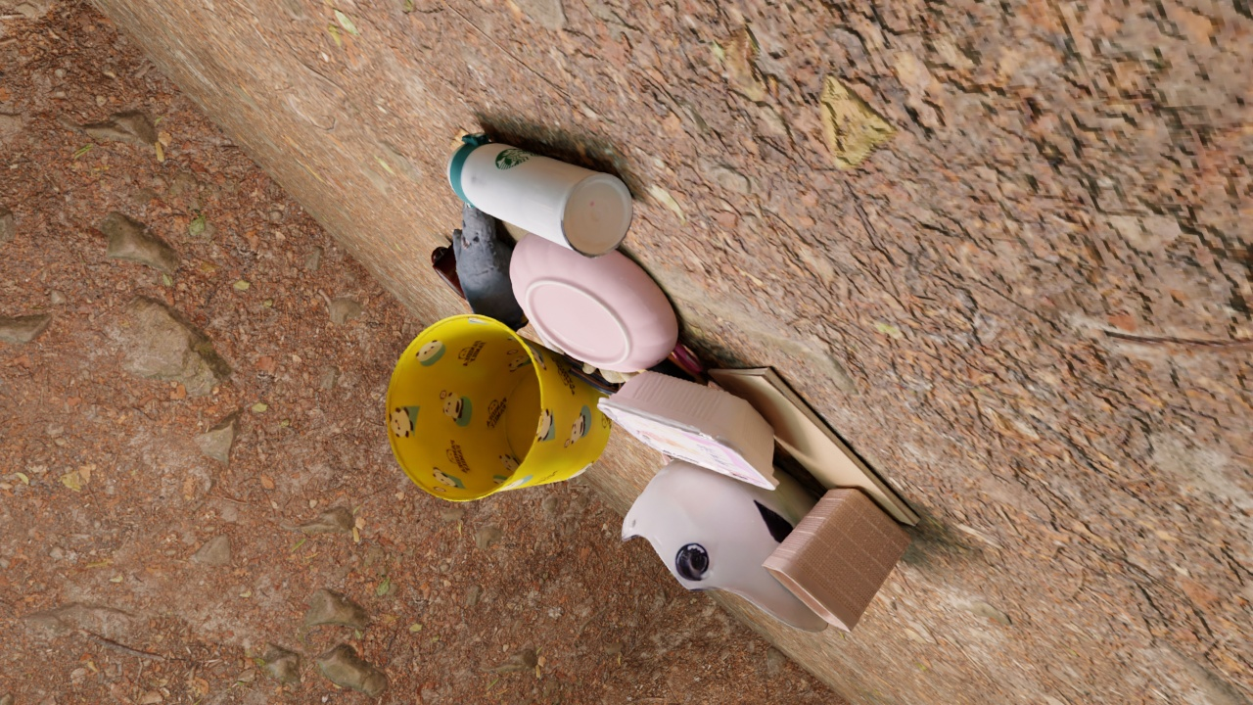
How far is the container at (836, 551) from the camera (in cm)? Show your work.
Edges: (883, 510), (803, 602)
Real size across the view ≈ 12.1 cm
Size in pixels = √((883 - 803)² + (602 - 510)²) = 122 px
Focal length ≈ 900 px
Distance from the camera = focal length · real size / size in pixels = 900 · 12.1 / 122 = 89.3 cm
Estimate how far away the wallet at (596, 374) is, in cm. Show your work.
Edges: (561, 356), (618, 390)
Real size across the view ≈ 8.7 cm
Size in pixels = √((618 - 561)² + (390 - 356)²) = 66 px
Distance from the camera = focal length · real size / size in pixels = 900 · 8.7 / 66 = 118.6 cm
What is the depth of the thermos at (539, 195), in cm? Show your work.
Edges: (448, 163), (630, 224)
Real size across the view ≈ 16.7 cm
Size in pixels = √((630 - 448)² + (224 - 163)²) = 192 px
Distance from the camera = focal length · real size / size in pixels = 900 · 16.7 / 192 = 78.3 cm
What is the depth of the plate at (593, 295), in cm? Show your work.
Edges: (513, 291), (678, 323)
Real size across the view ≈ 17.0 cm
Size in pixels = √((678 - 513)² + (323 - 291)²) = 168 px
Distance from the camera = focal length · real size / size in pixels = 900 · 17.0 / 168 = 91.1 cm
